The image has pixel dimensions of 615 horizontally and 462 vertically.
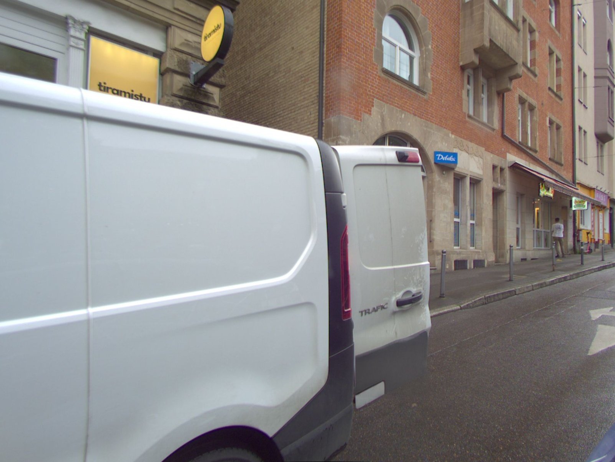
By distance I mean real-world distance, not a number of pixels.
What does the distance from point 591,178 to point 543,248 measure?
386 inches

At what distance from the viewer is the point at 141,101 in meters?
1.22

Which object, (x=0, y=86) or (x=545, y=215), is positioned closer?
(x=0, y=86)

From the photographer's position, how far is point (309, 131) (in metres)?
1.67

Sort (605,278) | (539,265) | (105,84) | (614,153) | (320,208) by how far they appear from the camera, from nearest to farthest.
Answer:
(105,84)
(320,208)
(605,278)
(539,265)
(614,153)

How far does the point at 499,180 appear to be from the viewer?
1393 centimetres

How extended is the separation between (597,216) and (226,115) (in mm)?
28491

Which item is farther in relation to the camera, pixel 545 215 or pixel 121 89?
pixel 545 215

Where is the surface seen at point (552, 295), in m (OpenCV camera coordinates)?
(5.57, 1.41, 8.43)

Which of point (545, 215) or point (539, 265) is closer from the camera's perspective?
point (539, 265)

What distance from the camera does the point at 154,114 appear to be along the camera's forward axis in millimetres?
1417

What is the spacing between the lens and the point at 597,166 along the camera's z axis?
2372 centimetres

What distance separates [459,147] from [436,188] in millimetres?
1947

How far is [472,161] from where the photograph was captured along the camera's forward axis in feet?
41.4

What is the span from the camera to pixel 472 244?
41.0 feet

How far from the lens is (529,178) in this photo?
52.0 ft

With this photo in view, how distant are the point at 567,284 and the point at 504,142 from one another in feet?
21.0

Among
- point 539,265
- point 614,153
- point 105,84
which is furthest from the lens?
point 614,153

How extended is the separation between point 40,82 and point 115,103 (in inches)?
7.4

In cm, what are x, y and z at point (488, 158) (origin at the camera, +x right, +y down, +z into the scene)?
(648, -251, 1331)

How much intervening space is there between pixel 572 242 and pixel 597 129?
362 inches

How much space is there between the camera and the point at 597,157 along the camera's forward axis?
23.7m

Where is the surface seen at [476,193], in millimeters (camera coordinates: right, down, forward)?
(6024, -1294, 13280)
